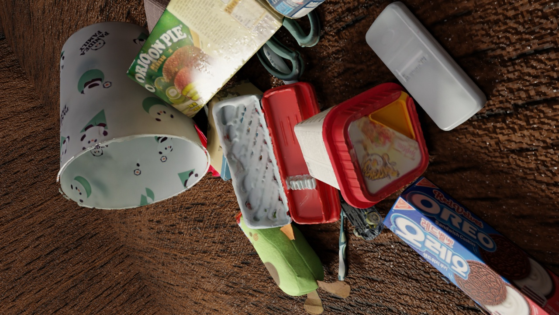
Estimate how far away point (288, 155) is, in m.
0.553
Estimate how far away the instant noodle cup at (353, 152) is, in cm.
46.7
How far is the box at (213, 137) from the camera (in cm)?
67.8
